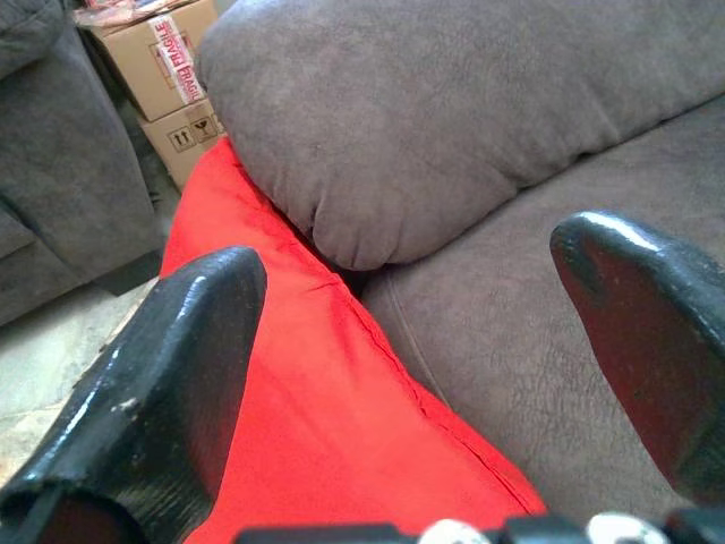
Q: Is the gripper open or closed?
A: The gripper is open, with its two fingers spread wide apart.
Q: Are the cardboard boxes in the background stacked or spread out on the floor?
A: The cardboard boxes are stacked one on top of the other.
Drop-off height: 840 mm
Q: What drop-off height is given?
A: 840 mm
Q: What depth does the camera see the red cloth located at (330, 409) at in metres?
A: Depth: 0.228 m.
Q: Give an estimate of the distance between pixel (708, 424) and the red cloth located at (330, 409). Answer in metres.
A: It comes to 0.183 m.
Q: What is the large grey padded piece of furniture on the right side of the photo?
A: It is a grey sofa with a soft, puffy cushion.
